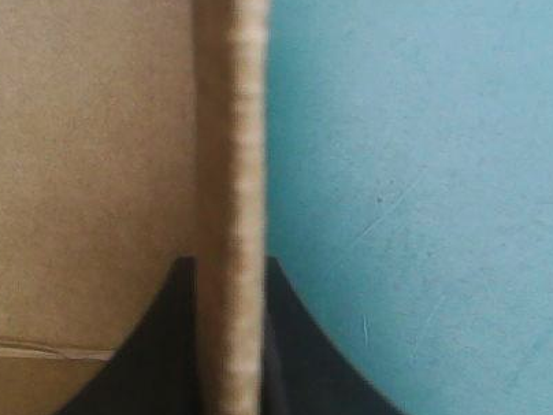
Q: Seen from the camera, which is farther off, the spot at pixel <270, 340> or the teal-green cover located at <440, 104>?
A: the teal-green cover located at <440, 104>
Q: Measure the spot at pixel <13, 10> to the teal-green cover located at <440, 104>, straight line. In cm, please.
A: approx. 21.4 cm
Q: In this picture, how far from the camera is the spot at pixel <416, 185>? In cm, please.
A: approx. 31.2 cm
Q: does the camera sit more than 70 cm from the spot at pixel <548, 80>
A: no
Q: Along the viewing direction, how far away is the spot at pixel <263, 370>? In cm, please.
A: approx. 8.5 cm
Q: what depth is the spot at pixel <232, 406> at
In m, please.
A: approx. 0.086 m
